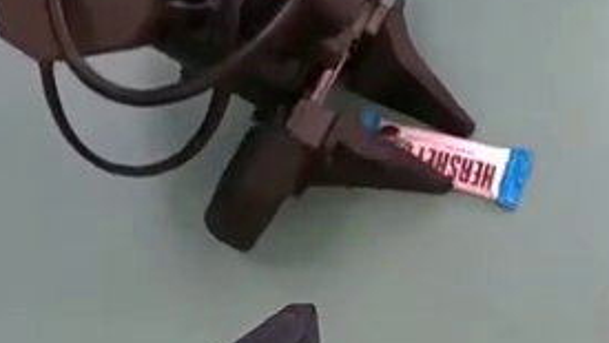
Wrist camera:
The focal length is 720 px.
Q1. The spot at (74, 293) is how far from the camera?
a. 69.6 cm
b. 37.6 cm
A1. b

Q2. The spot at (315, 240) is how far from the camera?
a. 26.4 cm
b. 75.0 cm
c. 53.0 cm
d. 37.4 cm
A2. d

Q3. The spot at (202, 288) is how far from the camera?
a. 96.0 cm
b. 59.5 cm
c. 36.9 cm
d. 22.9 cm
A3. c

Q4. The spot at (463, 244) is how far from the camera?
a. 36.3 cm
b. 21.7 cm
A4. a

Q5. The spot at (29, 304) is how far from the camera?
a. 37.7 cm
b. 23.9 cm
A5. a

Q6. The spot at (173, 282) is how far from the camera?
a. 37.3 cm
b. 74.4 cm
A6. a

